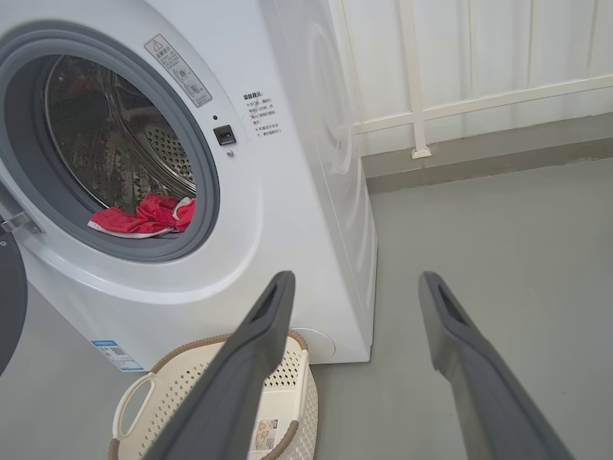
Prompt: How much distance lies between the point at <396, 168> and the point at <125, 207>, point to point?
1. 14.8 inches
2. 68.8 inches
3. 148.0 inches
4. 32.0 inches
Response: 4

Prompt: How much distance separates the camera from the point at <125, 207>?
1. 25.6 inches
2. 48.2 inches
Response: 1

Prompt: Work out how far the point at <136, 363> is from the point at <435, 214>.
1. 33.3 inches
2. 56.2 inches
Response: 1

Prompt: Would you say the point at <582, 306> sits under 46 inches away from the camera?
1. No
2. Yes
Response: 2

